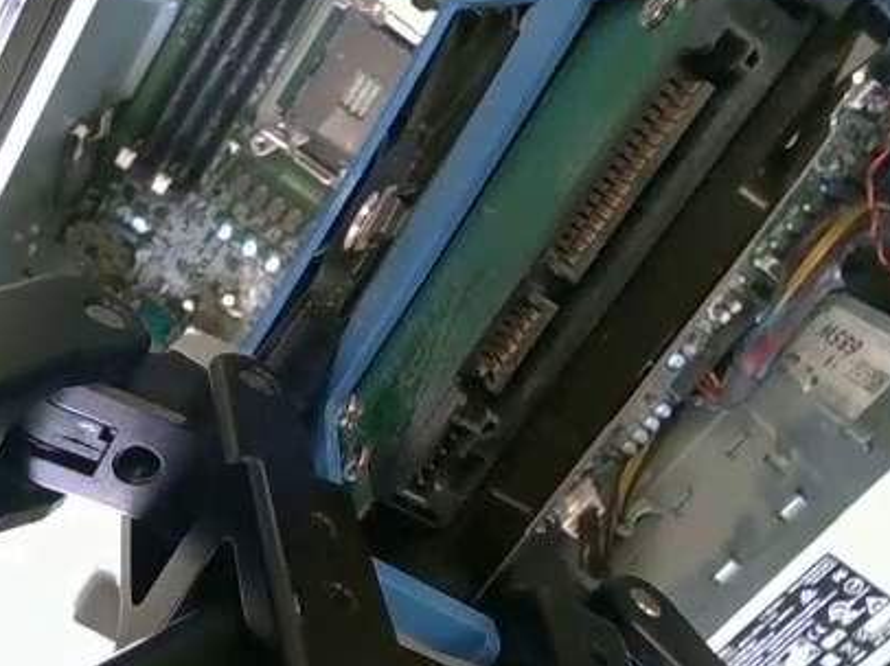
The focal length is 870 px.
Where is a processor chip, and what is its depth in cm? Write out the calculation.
Location: (336, 104)
Edge pixels: (309, 151), (384, 30)
Apparent size = √((384 − 309)² + (151 − 30)²) = 142 px
Real size ≈ 6.6 cm
Depth = focal length × real size ÷ apparent size = 870 × 6.6 ÷ 142 = 40.4 cm
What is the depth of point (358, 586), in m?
0.087
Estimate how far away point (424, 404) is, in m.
0.119
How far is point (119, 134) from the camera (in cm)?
43.4
